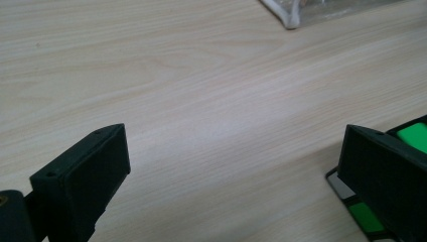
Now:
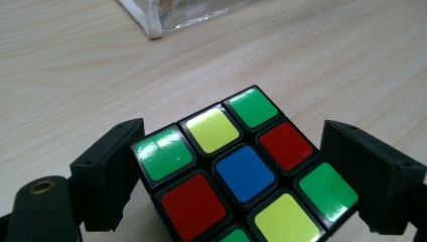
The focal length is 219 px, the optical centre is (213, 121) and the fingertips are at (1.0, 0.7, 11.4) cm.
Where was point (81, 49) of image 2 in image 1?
[233, 30]
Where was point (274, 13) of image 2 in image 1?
[393, 18]
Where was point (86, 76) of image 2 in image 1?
[242, 51]
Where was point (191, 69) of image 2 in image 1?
[325, 56]
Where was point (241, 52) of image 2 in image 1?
[366, 49]
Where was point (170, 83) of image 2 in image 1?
[309, 65]
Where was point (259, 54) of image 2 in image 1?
[383, 52]
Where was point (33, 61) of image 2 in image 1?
[201, 35]
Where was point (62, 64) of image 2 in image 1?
[222, 39]
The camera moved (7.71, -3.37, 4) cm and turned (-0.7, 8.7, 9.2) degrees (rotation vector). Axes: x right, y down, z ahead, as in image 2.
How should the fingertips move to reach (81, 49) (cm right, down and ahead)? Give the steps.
Match in image 1: (233, 30)
Lens distortion: small
Corrected for the turn = (233, 30) rotated by (0.7, -8.7, -9.2) degrees = (185, 27)
Parallax in x = 185 - 81 = 104 px
Pixels from centre = 185 - 213 = -28 px
Depth = (focal length · move right - pixels from centre · move ahead) / parallax = (219 · 7.71 - (-28) · 4) / 104 = (1688.49 - (-112)) / 104 = 1800.49 / 104 = 17.3 cm
Right of the camera ≈ -10.6 cm
Down from the camera ≈ -5.7 cm
Offset = (right, down, depth) - fingertips = (-10.6, -5.7, 17.3) - (1.0, 0.7, 11.4) = (-11.6, -6.4, 5.9) cm
Is that point where the fingertips would close? no
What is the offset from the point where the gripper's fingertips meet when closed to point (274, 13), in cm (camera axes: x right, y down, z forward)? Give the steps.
Match in image 1: (393, 18)
Lens distortion: small
Corrected for the turn = (393, 18) rotated by (0.7, -8.7, -9.2) degrees = (328, 2)
Parallax in x = 328 - 274 = 54 px
Pixels from centre = 328 - 213 = 115 px
Depth = (focal length · move right - pixels from centre · move ahead) / parallax = (219 · 7.71 - 115 · 4) / 54 = (1688.49 - 460) / 54 = 1228.49 / 54 = 22.7 cm
Right of the camera = (x - centre x) · depth / focal length = (274 - 213) · 22.7 / 219 = 6.3 cm
Down from the camera = (y - centre y) · depth / focal length = (13 - 121) · 22.7 / 219 = -11.2 cm
Offset = (right, down, depth) - fingertips = (6.3, -11.2, 22.7) - (1.0, 0.7, 11.4) = (5.3, -11.9, 11.3) cm
Is that point where the fingertips would close? no
